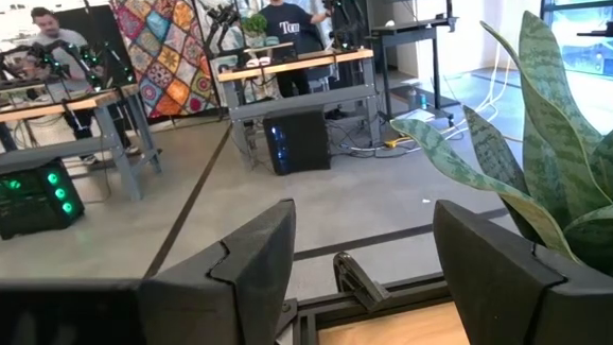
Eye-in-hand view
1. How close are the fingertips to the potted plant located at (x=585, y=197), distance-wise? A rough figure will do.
0.12 m.
